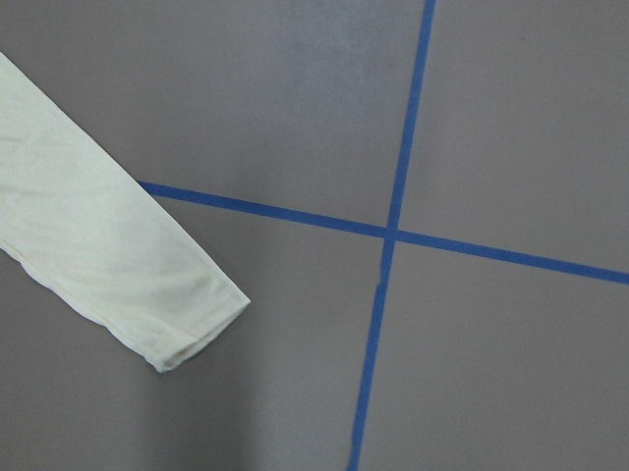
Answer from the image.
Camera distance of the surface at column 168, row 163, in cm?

40.2 centimetres.

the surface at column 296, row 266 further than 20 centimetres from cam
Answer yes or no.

Yes.

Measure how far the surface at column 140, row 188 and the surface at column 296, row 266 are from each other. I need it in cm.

15.3 centimetres.

